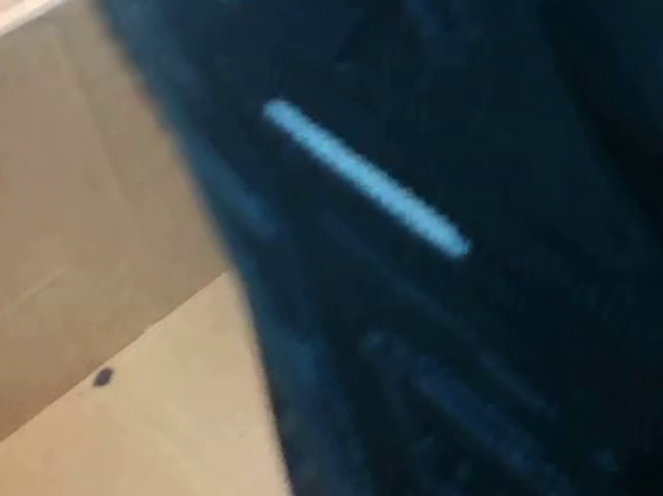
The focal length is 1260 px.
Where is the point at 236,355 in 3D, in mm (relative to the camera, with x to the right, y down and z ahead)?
(-31, 35, 408)

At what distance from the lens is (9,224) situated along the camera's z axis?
36.2cm

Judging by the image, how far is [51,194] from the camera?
36.7cm

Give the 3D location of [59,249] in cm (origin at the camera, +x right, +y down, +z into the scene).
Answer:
(-8.1, 0.0, 37.8)

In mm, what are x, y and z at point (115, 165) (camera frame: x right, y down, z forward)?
(-64, -25, 379)

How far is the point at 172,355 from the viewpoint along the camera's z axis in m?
0.411

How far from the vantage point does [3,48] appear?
1.108 ft

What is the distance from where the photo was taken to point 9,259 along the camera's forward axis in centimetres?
36.7

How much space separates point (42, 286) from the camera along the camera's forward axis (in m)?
0.379

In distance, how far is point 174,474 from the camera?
37.9 cm

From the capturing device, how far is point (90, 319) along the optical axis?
399mm

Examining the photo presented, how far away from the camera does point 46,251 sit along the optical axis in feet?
1.228

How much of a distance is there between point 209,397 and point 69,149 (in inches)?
3.54
